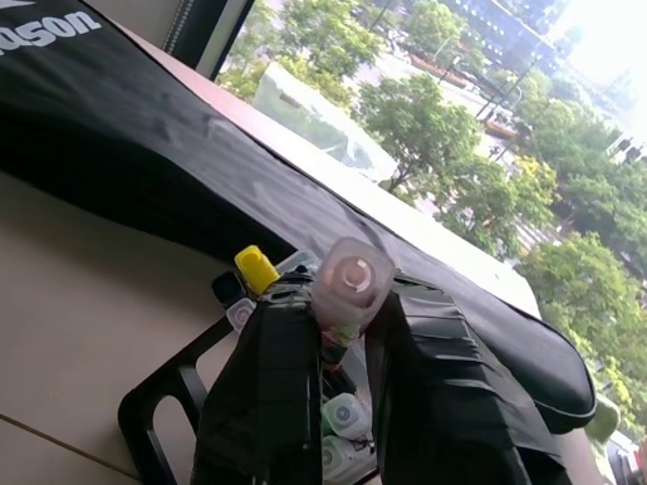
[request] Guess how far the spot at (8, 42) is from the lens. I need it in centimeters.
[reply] It's about 26.2 cm away.
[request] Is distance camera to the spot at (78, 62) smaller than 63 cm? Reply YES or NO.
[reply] YES
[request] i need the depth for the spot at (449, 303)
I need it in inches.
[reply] The spot at (449, 303) sits about 3.1 in away.
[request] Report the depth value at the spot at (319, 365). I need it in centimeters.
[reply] It's about 7.2 cm away.
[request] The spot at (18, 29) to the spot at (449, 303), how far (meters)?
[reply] 0.306 m or so.
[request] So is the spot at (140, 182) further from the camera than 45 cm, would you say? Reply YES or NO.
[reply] NO
